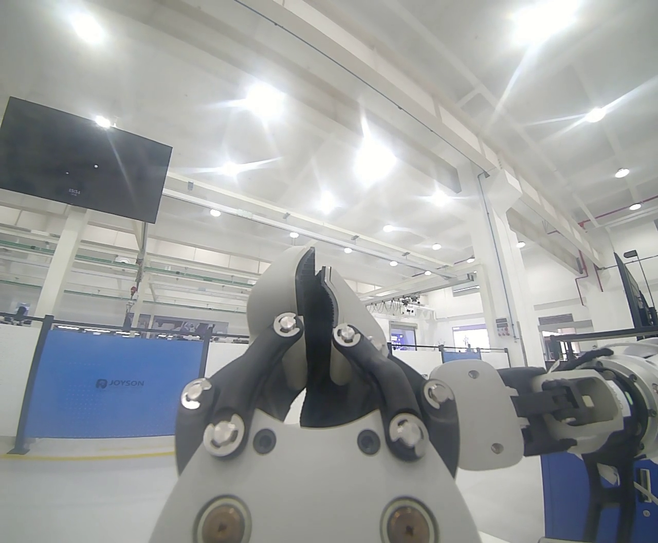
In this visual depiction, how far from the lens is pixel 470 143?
15.613ft

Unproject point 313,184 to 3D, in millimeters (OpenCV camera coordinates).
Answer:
(-113, -1941, 5470)

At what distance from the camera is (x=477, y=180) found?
5.855 metres

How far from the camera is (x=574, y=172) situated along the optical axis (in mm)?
5653

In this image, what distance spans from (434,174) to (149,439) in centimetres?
652.2

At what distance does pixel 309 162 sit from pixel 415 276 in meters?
5.301

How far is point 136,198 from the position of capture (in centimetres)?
234.4

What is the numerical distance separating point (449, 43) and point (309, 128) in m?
2.514

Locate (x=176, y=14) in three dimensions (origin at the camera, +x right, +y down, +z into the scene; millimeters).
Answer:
(-1994, -3578, 3088)

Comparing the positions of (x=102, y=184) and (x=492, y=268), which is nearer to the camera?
(x=102, y=184)

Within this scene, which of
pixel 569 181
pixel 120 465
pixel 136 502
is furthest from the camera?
pixel 569 181

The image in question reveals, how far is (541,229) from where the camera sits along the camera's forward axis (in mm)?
7512

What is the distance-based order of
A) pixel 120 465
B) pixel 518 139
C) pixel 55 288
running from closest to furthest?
1. pixel 120 465
2. pixel 55 288
3. pixel 518 139

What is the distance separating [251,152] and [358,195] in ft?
8.209

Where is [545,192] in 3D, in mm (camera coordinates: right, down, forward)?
(6210, -2173, 6371)

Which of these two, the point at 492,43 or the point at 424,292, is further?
the point at 424,292

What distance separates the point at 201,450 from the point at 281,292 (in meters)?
0.071

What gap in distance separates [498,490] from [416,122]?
533.4 cm

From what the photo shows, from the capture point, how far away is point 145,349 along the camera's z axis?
97.41 inches

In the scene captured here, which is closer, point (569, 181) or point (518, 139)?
point (518, 139)

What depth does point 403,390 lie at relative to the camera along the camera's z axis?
71mm

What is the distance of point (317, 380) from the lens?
0.102m

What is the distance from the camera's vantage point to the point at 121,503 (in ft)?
4.561
